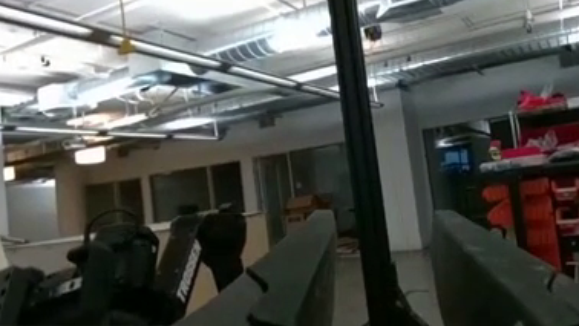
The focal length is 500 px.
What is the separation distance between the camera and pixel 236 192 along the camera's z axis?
5.555 meters

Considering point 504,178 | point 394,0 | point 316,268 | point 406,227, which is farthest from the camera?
point 406,227

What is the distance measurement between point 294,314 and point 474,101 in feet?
18.113

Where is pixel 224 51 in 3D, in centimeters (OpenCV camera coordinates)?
(-59.5, -104.6, 464.9)

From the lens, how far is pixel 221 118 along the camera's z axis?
18.732 feet

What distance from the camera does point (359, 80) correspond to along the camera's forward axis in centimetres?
72.8

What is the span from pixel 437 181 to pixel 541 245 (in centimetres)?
305.9

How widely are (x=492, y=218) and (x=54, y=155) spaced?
192.50 inches

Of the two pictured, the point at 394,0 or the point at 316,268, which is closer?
the point at 316,268

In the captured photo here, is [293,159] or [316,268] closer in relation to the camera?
[316,268]

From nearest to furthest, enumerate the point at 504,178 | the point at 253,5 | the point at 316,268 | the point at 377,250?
the point at 316,268
the point at 377,250
the point at 504,178
the point at 253,5

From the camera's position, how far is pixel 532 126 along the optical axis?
3.590 m

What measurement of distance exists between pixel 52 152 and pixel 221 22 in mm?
2661

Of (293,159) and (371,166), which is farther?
(293,159)

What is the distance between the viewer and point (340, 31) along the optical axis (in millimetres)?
731

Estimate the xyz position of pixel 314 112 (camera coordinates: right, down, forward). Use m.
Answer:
(0.296, -0.568, 5.516)

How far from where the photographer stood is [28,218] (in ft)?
18.160

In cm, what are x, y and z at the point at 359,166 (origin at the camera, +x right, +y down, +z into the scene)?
(10.4, 0.4, 72.5)

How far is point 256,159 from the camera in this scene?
5.576m

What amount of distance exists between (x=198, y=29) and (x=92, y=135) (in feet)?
6.240

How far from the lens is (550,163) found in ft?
7.113

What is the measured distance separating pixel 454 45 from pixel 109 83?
3473 mm

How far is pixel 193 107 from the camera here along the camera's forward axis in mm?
5693
